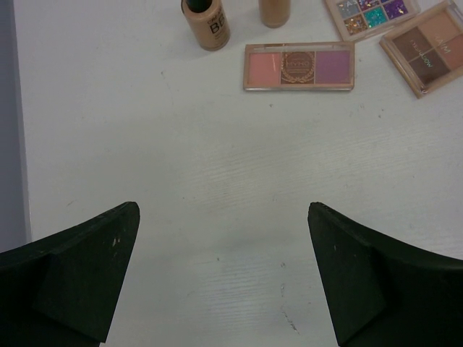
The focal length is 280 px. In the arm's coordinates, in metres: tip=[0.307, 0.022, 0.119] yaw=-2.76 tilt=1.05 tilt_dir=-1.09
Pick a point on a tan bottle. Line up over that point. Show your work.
Tan bottle: at (205, 14)
Spot straight below the gripper: (250, 214)
Gap right in the image: about -0.031 m
Gap up in the image: about 0.172 m
Image right, in the arm's axes = (cos(yaw), sin(yaw)) = (cos(-2.76), sin(-2.76)) = (-0.928, -0.372)
Image up, in the arm's axes = (-sin(yaw), cos(yaw)) = (0.372, -0.928)
Move = gap right * image right + gap up * image up = -0.031 * (-0.928, -0.372) + 0.172 * (0.372, -0.928) = (0.093, -0.148) m
Goal = tip + move = (0.307, 0.022) + (0.093, -0.148) = (0.400, -0.126) m
Distance to move = sqrt(0.093^2 + (-0.148)^2) = 0.175 m
Already lined up (within 0.02 m)? 0.175 >= 0.02, so no
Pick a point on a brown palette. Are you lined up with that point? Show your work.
Brown palette: at (425, 48)
Spot straight below the gripper: (250, 214)
Gap right in the image: about 0.164 m
Gap up in the image: about 0.148 m
Image right, in the arm's axes = (cos(yaw), sin(yaw)) = (cos(-2.76), sin(-2.76)) = (-0.928, -0.372)
Image up, in the arm's axes = (-sin(yaw), cos(yaw)) = (0.372, -0.928)
Move = gap right * image right + gap up * image up = 0.164 * (-0.928, -0.372) + 0.148 * (0.372, -0.928) = (-0.097, -0.198) m
Goal = tip + move = (0.307, 0.022) + (-0.097, -0.198) = (0.210, -0.176) m
Distance to move = sqrt((-0.097)^2 + (-0.198)^2) = 0.220 m
Lined up (within 0.02 m)? 0.220 >= 0.02, so no
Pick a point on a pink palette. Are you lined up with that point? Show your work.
Pink palette: at (282, 66)
Spot straight below the gripper: (250, 214)
Gap right in the image: about 0.035 m
Gap up in the image: about 0.142 m
Image right, in the arm's axes = (cos(yaw), sin(yaw)) = (cos(-2.76), sin(-2.76)) = (-0.928, -0.372)
Image up, in the arm's axes = (-sin(yaw), cos(yaw)) = (0.372, -0.928)
Move = gap right * image right + gap up * image up = 0.035 * (-0.928, -0.372) + 0.142 * (0.372, -0.928) = (0.020, -0.145) m
Goal = tip + move = (0.307, 0.022) + (0.020, -0.145) = (0.327, -0.123) m
Distance to move = sqrt(0.020^2 + (-0.145)^2) = 0.146 m
Lined up (within 0.02 m)? 0.146 >= 0.02, so no
